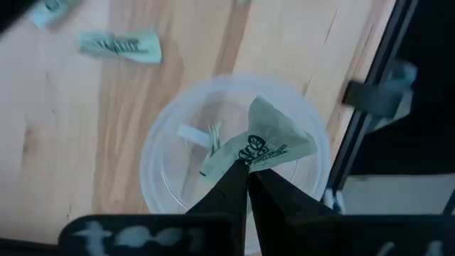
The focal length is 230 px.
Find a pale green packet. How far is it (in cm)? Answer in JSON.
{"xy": [136, 46], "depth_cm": 18.2}
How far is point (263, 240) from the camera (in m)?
0.081
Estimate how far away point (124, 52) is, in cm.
18.1
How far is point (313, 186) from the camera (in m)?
0.240
